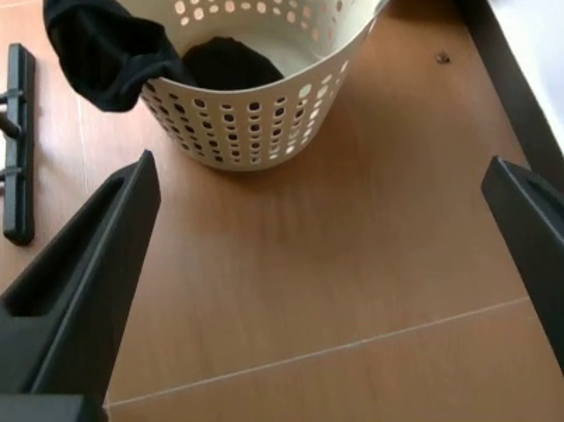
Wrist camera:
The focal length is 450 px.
### Say how far point (328, 391) is from point (269, 210).
1: 19.9 cm 2: 30.5 cm
2: 30.5 cm

### Quick check: how far is point (475, 362) from point (276, 241)?
1: 17.5 cm 2: 37.0 cm 3: 166.3 cm 4: 78.5 cm
2: 37.0 cm

### What's the spatial distance between point (354, 108) and point (452, 308)?
1: 80.3 cm 2: 39.9 cm
2: 39.9 cm

### What's the camera depth reading for point (475, 362)?
1: 132.9 cm 2: 71.5 cm 3: 38.5 cm 4: 20.7 cm
2: 71.5 cm

